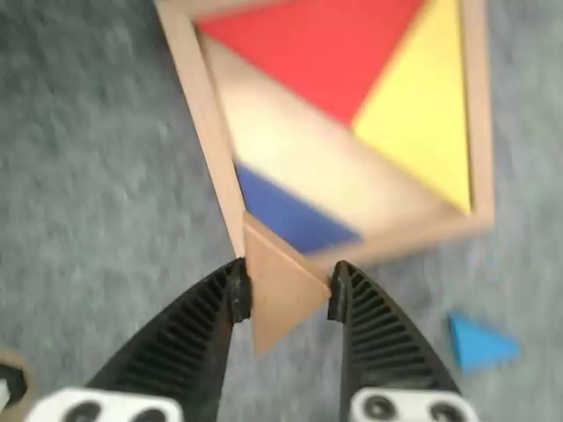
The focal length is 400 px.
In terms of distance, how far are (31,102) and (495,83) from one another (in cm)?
18.9

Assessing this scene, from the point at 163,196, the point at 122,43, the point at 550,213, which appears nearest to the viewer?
the point at 122,43

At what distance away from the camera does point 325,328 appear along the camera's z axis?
20.4 centimetres

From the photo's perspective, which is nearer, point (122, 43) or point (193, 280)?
point (122, 43)

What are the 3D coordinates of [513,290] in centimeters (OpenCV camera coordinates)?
(11.8, 4.2, 21.1)

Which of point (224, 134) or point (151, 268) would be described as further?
point (151, 268)

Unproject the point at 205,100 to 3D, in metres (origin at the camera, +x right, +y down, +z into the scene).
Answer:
(-0.032, -0.042, 0.151)

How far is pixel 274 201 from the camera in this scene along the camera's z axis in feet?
0.553

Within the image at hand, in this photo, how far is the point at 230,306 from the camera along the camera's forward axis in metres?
0.110

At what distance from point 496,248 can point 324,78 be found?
0.405 ft

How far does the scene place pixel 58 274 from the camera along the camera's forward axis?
17.6 cm

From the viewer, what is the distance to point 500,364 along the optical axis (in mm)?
227

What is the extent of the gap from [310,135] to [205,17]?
0.193ft

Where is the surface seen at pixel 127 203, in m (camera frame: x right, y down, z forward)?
(-0.069, -0.003, 0.169)

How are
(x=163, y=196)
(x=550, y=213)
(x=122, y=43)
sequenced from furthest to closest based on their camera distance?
1. (x=550, y=213)
2. (x=163, y=196)
3. (x=122, y=43)

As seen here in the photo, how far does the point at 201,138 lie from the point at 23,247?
9.1 centimetres

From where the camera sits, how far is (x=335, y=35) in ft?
0.492

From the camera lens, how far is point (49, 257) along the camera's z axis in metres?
0.172

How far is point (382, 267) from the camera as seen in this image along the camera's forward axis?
196 mm

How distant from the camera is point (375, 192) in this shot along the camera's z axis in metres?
0.179

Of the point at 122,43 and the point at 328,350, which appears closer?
the point at 122,43

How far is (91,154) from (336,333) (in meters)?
0.143

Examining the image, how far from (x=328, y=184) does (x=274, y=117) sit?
1.48 inches
